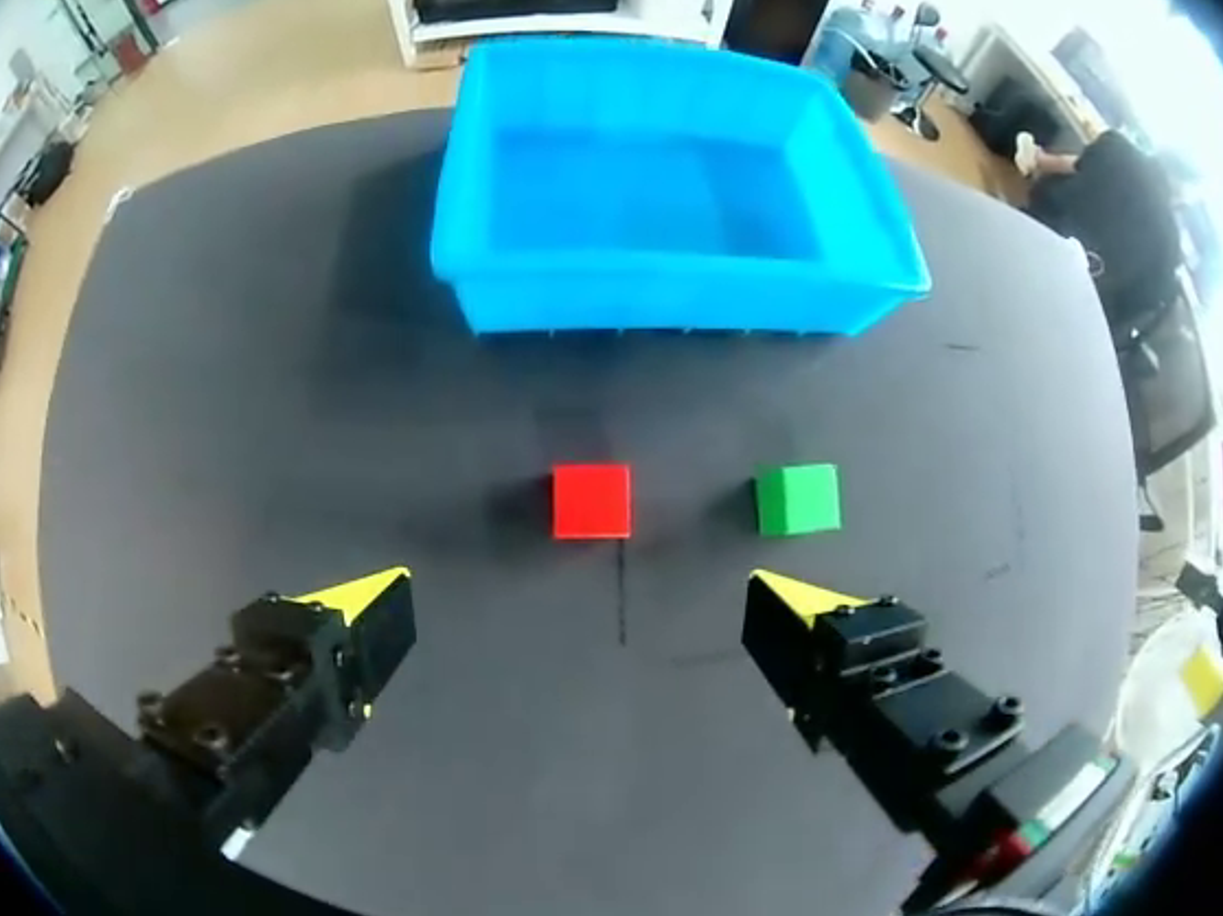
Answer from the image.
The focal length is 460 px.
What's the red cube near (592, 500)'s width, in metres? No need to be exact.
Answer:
0.03 m
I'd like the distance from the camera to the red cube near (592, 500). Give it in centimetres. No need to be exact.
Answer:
18 cm
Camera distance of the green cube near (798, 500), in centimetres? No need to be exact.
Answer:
18 cm
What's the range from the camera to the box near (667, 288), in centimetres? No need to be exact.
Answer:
19 cm
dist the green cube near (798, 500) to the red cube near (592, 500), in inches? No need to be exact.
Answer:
4 in
